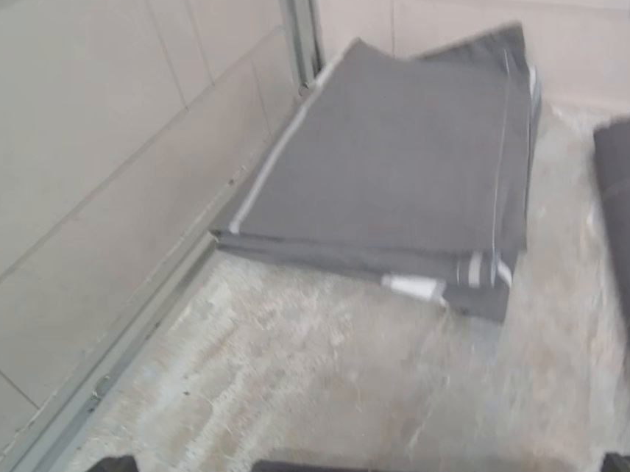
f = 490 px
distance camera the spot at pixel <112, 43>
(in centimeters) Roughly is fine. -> Approximately 32 centimeters.
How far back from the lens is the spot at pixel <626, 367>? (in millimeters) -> Approximately 243 millimeters.
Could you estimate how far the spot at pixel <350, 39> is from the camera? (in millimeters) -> Approximately 489 millimeters.
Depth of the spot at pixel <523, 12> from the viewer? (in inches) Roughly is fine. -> Approximately 16 inches.
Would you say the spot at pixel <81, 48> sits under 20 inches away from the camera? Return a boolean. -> True
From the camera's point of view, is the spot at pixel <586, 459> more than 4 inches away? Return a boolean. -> True
